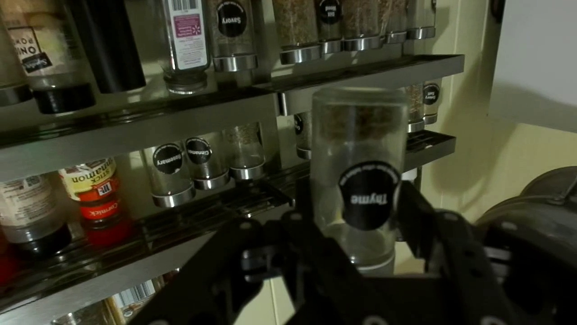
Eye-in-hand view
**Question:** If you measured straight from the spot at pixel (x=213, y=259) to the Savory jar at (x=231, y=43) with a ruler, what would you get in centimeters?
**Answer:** About 31.7 centimetres.

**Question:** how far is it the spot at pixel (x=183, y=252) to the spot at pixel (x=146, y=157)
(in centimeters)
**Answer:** About 11.9 centimetres.

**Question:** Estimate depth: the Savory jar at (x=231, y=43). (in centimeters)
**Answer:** About 36.8 centimetres.

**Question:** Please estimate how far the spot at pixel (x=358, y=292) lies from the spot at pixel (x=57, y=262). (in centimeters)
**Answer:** About 38.8 centimetres.

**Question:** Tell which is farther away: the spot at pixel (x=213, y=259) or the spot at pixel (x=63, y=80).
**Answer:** The spot at pixel (x=63, y=80).

